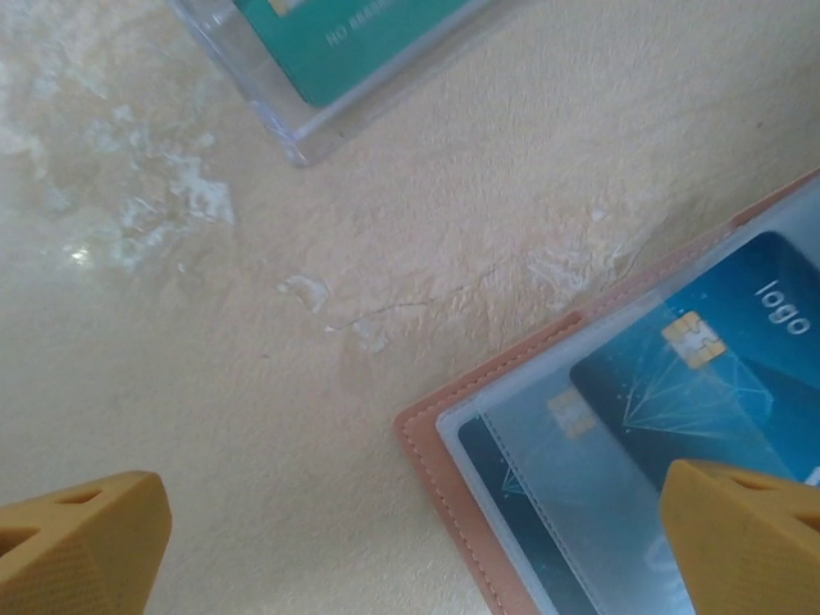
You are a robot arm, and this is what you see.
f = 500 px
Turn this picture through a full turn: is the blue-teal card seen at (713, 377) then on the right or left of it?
right
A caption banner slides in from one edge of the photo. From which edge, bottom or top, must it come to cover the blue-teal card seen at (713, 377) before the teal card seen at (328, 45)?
bottom
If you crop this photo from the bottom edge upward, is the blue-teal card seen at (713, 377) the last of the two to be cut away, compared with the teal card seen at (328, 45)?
no
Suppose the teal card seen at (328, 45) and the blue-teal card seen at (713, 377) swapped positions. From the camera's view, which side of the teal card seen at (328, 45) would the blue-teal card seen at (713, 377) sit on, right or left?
left
